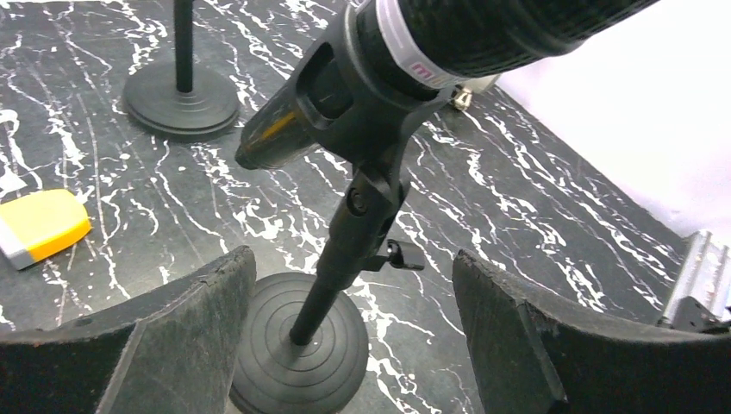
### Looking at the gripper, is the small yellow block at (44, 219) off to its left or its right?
Left

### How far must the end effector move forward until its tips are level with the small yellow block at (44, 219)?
78 mm

